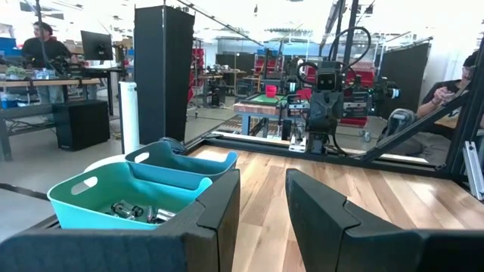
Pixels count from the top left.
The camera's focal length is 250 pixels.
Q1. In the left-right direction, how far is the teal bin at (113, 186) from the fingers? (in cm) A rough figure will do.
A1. left 24 cm

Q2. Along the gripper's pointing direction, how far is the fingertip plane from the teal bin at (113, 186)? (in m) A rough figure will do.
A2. 0.27 m

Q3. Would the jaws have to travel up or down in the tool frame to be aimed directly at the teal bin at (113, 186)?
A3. down

